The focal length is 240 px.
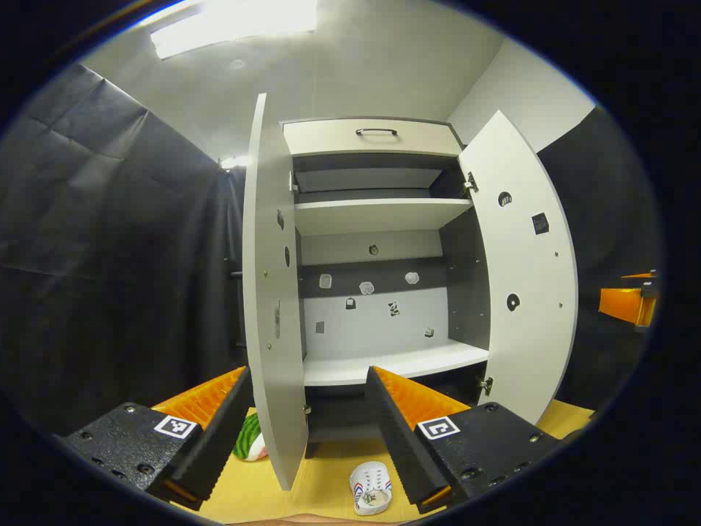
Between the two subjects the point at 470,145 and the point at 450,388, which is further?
the point at 450,388

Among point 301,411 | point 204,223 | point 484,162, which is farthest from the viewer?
point 204,223

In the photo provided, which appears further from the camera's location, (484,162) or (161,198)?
(161,198)

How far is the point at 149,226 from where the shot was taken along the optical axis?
19.50 inches

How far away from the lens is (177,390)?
0.445 m

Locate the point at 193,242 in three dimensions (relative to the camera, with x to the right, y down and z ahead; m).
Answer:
(-0.572, -0.087, 0.712)

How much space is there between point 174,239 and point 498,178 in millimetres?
934

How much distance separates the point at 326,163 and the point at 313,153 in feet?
0.177

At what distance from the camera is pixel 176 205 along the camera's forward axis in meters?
0.641

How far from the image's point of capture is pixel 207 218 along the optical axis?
0.839m

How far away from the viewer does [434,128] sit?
1.904ft

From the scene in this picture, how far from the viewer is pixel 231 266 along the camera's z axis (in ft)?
2.845

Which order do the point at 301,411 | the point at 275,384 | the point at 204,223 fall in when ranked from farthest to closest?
the point at 204,223
the point at 301,411
the point at 275,384

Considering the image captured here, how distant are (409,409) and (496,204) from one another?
0.496 m

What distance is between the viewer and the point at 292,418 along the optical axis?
0.848 feet

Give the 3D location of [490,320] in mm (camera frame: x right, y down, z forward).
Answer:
(341, 150, 471)

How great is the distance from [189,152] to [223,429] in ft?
3.792

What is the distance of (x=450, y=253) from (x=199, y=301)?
85.5cm

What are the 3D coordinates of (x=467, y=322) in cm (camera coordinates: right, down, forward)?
(33.5, 18.4, 57.8)

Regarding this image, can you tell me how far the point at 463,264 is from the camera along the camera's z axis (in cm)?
60.1

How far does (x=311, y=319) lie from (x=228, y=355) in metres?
0.385

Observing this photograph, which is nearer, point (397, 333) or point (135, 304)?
point (135, 304)

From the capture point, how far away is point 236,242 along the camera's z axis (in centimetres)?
89.6
